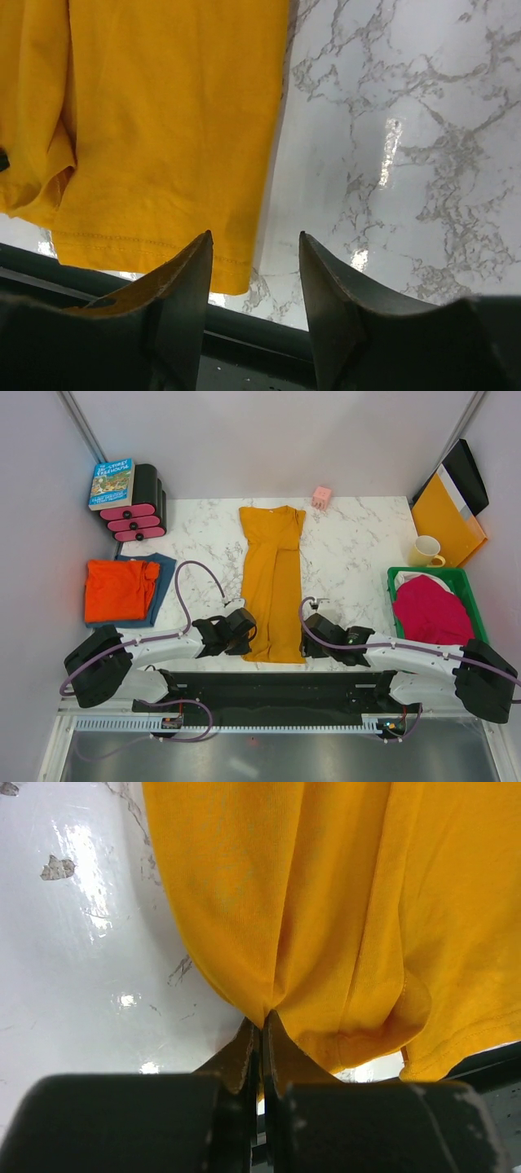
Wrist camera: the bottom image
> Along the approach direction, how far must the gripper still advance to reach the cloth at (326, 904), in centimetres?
2.4 centimetres.
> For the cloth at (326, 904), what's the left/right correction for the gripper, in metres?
0.026 metres to the right.
